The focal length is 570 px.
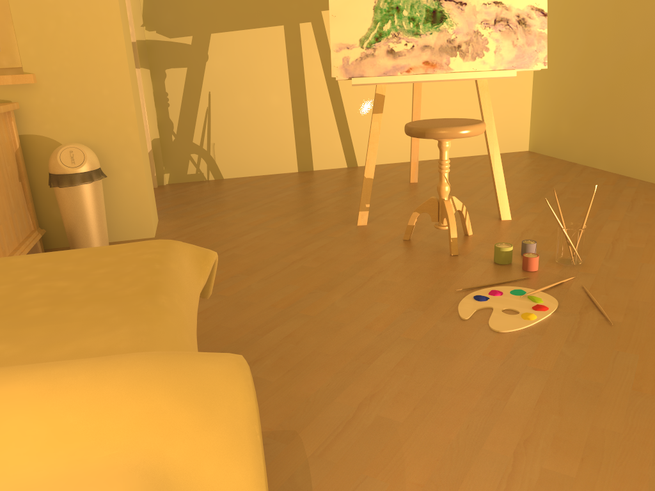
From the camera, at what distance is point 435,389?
4.92ft

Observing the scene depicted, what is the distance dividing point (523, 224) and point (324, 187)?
57.4 inches

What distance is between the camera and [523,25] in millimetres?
2745

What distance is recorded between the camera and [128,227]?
2905 mm

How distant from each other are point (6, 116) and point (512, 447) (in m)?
2.47

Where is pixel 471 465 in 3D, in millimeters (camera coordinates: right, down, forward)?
(310, 472, 1219)

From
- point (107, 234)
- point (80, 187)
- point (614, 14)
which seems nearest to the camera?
point (80, 187)

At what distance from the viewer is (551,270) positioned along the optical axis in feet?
7.38

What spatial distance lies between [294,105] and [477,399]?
10.7 ft

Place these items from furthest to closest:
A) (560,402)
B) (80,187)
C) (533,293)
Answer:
(80,187), (533,293), (560,402)

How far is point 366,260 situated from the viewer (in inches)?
96.9

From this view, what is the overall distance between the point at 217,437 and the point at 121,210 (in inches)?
94.5

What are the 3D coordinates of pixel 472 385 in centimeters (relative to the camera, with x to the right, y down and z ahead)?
(38, 37, 151)

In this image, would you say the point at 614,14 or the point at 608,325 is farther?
the point at 614,14

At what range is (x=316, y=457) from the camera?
4.16ft

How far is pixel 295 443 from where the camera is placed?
4.32 feet

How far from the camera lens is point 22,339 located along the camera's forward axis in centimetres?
95

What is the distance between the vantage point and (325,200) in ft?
11.6

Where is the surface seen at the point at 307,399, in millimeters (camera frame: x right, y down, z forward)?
(-53, 403, 1484)

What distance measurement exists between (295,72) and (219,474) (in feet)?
12.7

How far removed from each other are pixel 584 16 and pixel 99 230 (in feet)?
11.5

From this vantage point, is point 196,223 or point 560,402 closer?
point 560,402

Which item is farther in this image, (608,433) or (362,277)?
(362,277)
